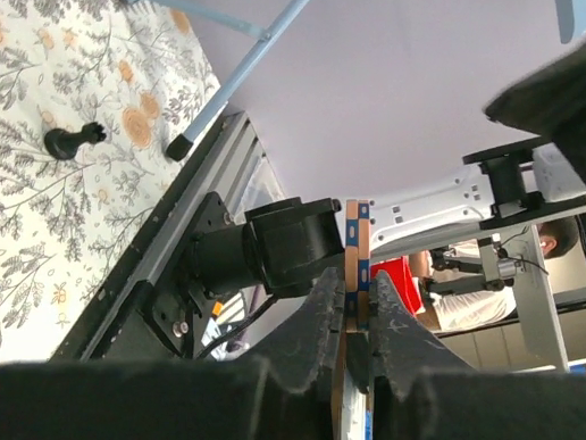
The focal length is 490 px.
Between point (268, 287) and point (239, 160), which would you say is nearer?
point (268, 287)

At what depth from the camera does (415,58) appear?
2.193 ft

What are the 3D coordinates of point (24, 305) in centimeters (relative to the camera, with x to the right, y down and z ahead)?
(-16.3, 5.2, 32.4)

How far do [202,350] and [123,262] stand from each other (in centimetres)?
11.4

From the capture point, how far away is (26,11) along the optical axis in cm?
39.2

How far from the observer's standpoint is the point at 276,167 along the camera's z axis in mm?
802

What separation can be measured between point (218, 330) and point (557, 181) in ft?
1.229

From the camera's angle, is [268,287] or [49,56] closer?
[49,56]

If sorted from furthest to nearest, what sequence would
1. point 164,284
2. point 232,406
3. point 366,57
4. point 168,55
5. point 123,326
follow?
point 366,57
point 168,55
point 164,284
point 123,326
point 232,406

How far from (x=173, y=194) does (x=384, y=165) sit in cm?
37.6

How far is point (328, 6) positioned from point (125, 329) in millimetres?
480

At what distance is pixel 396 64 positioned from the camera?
67.7cm

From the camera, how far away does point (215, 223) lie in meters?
0.553

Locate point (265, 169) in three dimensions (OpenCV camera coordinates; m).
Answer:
(-0.040, -0.077, 0.760)

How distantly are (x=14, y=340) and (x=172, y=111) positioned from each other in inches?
12.07

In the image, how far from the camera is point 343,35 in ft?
2.187

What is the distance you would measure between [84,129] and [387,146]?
0.485 meters

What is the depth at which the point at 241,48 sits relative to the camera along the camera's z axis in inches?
27.30

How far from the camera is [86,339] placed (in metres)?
0.366

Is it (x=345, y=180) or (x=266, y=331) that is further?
(x=345, y=180)

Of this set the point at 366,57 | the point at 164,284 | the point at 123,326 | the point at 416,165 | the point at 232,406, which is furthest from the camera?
the point at 416,165

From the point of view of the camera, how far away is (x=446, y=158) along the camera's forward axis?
0.751 metres

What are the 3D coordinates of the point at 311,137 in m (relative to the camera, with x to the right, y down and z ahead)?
(0.031, -0.129, 0.761)
